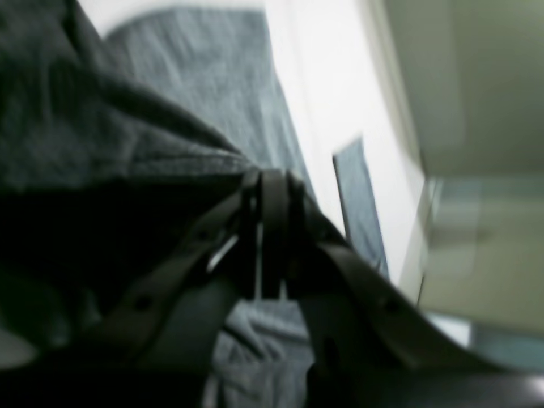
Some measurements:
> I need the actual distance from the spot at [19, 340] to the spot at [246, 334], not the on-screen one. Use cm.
17.0 centimetres.
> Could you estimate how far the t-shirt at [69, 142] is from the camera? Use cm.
18.5 centimetres.
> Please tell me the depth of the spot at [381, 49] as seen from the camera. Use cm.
57.6 centimetres.
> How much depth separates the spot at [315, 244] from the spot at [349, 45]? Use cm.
39.2 centimetres.
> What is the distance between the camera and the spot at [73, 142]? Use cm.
18.7 centimetres.
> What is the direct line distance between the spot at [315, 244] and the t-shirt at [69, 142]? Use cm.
17.6 centimetres.
